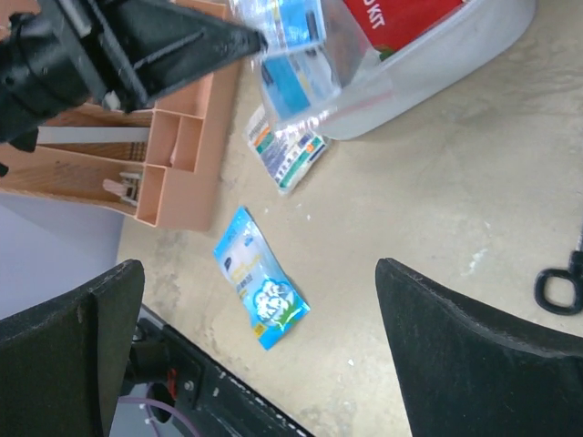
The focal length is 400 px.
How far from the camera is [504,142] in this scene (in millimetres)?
338

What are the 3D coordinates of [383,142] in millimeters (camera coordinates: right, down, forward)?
(93, -77, 412)

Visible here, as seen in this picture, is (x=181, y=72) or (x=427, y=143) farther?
(x=427, y=143)

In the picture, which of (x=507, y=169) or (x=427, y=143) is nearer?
(x=507, y=169)

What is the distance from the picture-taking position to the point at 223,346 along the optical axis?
1.794 feet

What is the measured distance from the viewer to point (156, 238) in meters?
0.701

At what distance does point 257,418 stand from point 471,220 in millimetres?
345

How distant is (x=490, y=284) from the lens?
0.333 meters

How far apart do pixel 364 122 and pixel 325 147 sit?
67mm

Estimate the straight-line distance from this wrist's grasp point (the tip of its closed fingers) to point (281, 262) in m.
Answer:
0.344

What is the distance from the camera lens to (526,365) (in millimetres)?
67

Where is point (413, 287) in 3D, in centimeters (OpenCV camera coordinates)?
(3.5, 2.0, 11.7)

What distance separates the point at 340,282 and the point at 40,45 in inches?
13.19

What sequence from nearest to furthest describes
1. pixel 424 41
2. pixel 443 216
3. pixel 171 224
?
pixel 424 41 → pixel 443 216 → pixel 171 224

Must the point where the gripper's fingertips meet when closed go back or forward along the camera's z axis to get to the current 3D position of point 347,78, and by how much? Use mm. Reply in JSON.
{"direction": "forward", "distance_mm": 131}

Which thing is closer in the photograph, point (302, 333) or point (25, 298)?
point (302, 333)

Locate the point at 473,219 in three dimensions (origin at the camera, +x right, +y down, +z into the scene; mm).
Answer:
(154, 1, 348)

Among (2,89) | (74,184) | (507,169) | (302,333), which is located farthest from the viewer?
(74,184)

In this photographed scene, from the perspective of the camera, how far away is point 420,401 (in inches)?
4.35

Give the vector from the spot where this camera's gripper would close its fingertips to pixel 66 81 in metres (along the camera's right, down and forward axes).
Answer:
(-0.133, -0.107, 0.098)

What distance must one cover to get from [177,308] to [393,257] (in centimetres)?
39.0

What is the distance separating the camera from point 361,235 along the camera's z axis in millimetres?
420

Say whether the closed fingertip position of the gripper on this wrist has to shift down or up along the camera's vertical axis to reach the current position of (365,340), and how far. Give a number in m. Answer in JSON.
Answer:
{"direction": "down", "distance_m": 0.106}

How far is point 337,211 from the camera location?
44.2 cm

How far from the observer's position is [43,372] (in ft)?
0.253

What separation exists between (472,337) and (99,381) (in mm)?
95

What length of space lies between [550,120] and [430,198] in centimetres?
10.8
